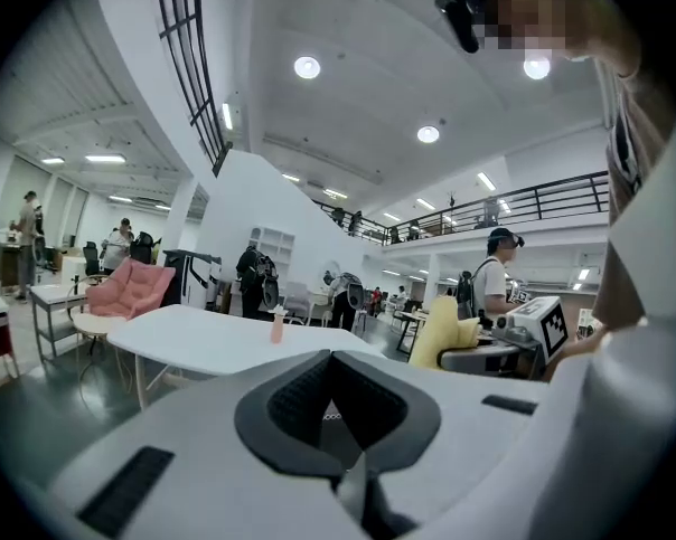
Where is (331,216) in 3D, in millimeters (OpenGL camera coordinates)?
(-221, 1988, -6067)

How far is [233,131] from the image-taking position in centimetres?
429.8

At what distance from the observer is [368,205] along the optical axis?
8.73 m

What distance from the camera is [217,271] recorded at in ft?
9.05

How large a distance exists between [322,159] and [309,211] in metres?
3.96

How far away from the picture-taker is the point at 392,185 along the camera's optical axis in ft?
22.51

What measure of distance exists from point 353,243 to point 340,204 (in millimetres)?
5716

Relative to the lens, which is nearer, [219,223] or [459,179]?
[219,223]

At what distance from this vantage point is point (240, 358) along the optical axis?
516mm

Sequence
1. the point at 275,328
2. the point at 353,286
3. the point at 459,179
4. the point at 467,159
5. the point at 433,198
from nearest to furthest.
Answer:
the point at 275,328 < the point at 353,286 < the point at 467,159 < the point at 459,179 < the point at 433,198

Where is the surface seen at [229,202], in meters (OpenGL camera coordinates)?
(-2.312, 1.456, -3.113)

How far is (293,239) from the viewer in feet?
11.74

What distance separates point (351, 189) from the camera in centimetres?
809.9

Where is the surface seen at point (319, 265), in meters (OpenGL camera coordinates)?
(-0.430, 0.105, -3.912)

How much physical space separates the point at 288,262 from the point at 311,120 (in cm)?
485.0

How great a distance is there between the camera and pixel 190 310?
812 millimetres

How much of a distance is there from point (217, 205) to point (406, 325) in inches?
183.35

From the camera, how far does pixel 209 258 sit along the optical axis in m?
2.22

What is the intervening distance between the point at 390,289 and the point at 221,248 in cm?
686.1

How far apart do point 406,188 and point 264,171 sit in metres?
5.72

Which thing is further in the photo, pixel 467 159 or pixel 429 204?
pixel 429 204

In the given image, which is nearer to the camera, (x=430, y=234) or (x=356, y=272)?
(x=356, y=272)

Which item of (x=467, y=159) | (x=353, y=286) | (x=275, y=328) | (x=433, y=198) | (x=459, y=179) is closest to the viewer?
(x=275, y=328)
